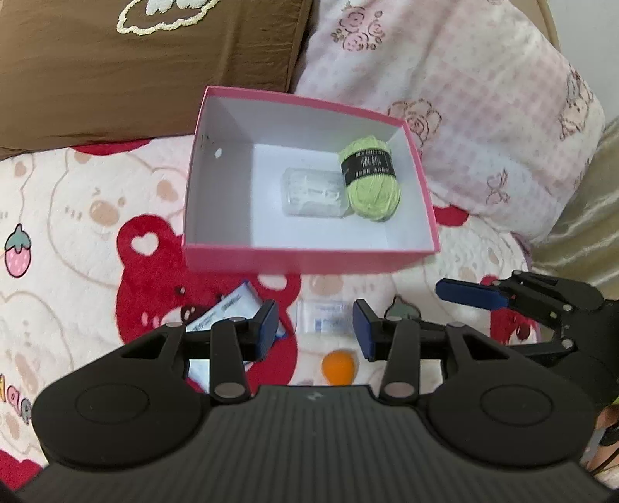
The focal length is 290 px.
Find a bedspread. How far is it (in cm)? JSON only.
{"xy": [77, 217], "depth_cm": 29.6}
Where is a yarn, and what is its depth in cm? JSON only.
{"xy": [373, 190], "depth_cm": 37.5}
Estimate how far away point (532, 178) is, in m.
0.428
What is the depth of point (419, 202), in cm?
36.1
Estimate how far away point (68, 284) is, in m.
0.264
